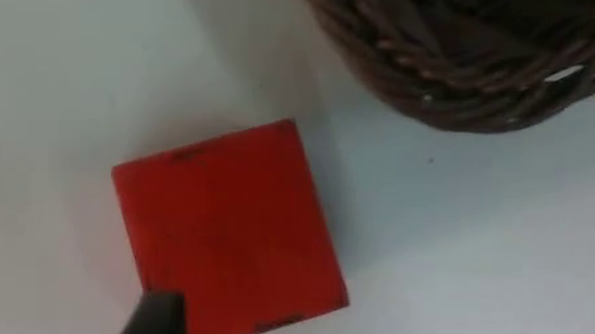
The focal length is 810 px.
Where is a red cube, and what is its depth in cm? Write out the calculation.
Location: (222, 213)
Edge pixels: (200, 143), (258, 331)
Span in pixels = sqrt((258 - 200)**2 + (331 - 143)**2) = 197 px
True span ~ 4.9 cm
Distance = focal length * true span / span in pixels = 810 * 4.9 / 197 = 20.1 cm
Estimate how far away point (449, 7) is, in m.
0.248
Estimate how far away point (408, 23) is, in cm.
20.7
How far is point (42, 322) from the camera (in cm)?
24.3
